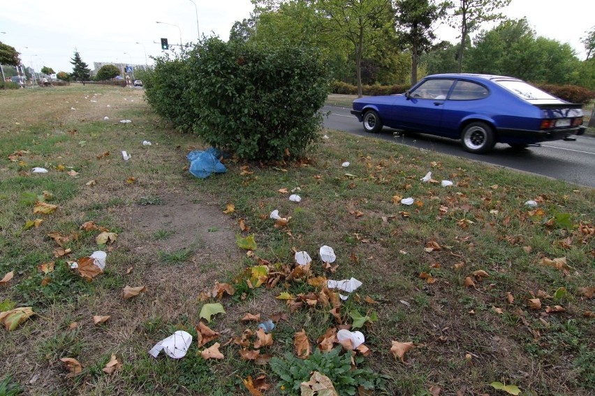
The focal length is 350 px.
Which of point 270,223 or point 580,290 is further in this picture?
point 270,223

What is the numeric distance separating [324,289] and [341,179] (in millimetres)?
2562

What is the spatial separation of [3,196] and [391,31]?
2307 centimetres

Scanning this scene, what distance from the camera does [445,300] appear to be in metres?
2.35

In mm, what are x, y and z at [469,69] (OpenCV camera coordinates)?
(21761, -16288, 44531)

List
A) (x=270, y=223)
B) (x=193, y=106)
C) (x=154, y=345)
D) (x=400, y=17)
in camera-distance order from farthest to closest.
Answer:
(x=400, y=17), (x=193, y=106), (x=270, y=223), (x=154, y=345)

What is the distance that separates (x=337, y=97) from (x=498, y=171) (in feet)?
81.6

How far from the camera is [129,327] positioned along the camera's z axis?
203cm

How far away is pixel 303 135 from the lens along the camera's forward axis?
531 cm

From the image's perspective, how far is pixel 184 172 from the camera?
4.97m

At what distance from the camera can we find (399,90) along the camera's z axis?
27500 mm

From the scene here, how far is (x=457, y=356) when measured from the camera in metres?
1.93

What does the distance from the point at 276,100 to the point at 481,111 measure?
4.38m

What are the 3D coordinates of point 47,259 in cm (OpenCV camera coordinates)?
(-186, 46, 262)

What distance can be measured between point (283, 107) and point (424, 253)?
2916 mm

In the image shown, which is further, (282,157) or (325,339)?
(282,157)

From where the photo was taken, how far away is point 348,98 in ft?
92.8

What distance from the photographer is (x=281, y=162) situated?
5246 mm

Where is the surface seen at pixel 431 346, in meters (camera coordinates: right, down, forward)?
(0.75, 0.84, 1.98)

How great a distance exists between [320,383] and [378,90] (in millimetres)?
31204

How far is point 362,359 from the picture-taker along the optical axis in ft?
6.10

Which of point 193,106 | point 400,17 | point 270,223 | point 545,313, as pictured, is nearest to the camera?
point 545,313

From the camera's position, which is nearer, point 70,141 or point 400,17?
point 70,141
